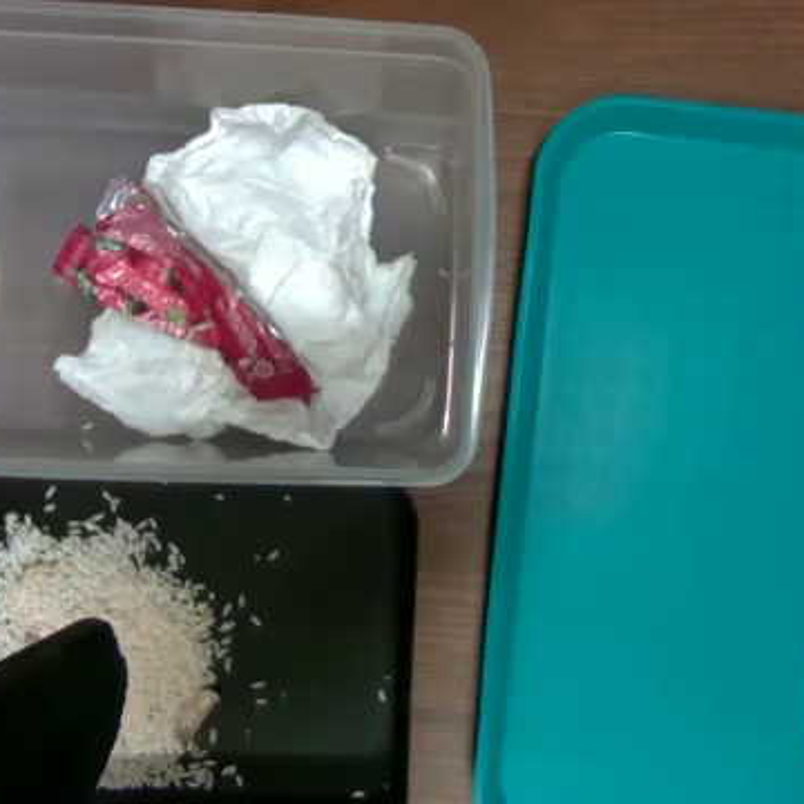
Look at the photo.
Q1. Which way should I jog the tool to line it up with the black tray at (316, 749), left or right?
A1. left

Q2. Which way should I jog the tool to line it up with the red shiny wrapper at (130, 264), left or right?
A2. left

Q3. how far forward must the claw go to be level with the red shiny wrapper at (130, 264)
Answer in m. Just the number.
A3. 0.268

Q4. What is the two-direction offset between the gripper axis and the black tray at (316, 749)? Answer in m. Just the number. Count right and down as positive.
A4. -0.083, 0.260

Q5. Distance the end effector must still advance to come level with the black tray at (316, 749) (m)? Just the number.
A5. 0.192

